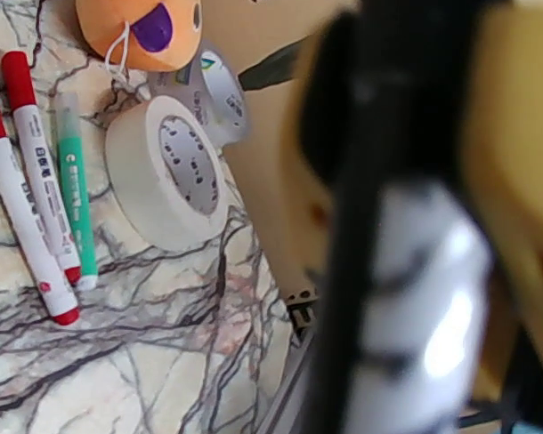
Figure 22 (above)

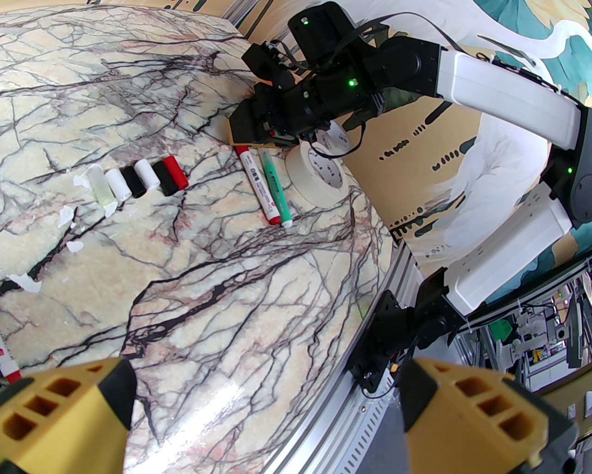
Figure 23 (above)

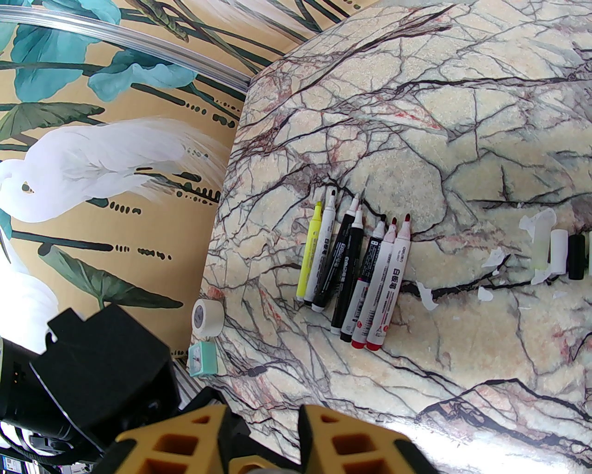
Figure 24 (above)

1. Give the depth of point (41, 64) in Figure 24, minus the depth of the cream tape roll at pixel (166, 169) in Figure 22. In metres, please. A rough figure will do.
0.07 m
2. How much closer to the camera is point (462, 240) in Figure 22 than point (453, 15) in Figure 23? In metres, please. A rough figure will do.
0.39 m
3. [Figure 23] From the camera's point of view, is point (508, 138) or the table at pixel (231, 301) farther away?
Point (508, 138)
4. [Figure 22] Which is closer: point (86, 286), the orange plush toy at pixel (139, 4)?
Point (86, 286)
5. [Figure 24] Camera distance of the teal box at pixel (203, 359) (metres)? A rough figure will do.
Approximately 0.51 m
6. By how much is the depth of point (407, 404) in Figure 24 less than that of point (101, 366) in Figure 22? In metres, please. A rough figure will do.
0.10 m
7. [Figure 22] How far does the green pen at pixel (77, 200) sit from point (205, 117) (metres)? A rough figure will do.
Approximately 0.19 m
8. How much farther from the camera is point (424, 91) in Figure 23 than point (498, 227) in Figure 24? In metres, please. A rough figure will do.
0.05 m
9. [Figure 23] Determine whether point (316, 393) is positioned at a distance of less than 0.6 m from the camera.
Yep
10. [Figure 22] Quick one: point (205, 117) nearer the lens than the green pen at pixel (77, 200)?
Nope
